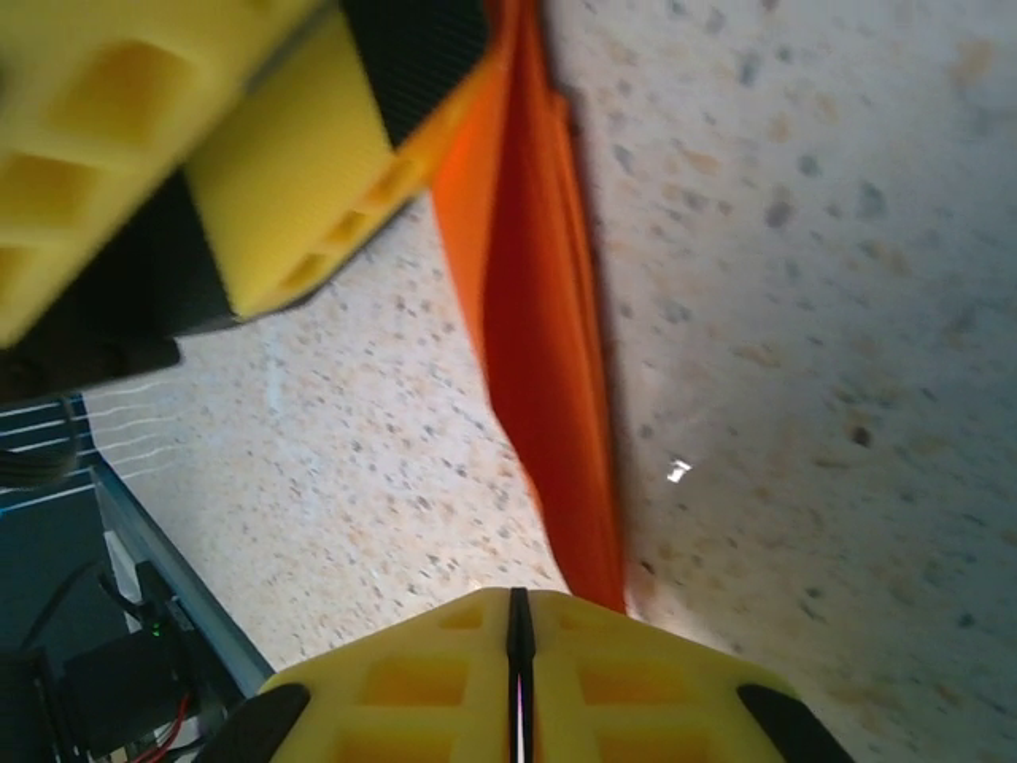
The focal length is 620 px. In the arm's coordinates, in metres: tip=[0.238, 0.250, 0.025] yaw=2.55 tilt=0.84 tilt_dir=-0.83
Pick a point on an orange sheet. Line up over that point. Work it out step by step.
Orange sheet: at (506, 183)
Spot straight below the gripper: (587, 578)
Offset right in the image ≈ -0.018 m
Offset up in the image ≈ 0.063 m
Image right, in the arm's axes = (cos(yaw), sin(yaw)) = (cos(2.55), sin(2.55)) = (-0.830, 0.558)
Image up, in the arm's axes = (-sin(yaw), cos(yaw)) = (-0.558, -0.830)
Move = offset right · image right + offset up · image up = -0.018 · (-0.830, 0.558) + 0.063 · (-0.558, -0.830) = (-0.020, -0.062) m
Goal = tip + move = (0.238, 0.250) + (-0.020, -0.062) = (0.218, 0.188) m
Length of the move = √((-0.020)² + (-0.062)²) = 0.065 m
Lined up already (within 0.02 m)? 0.065 ≥ 0.02, so no
